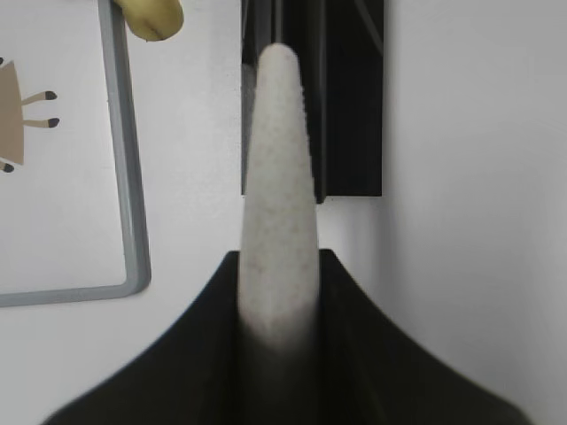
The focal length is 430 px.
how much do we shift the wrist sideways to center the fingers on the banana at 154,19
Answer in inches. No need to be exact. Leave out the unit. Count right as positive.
-3
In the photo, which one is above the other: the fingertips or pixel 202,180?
pixel 202,180
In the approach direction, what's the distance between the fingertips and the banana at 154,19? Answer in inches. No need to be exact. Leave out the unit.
7
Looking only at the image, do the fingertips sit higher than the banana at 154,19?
no
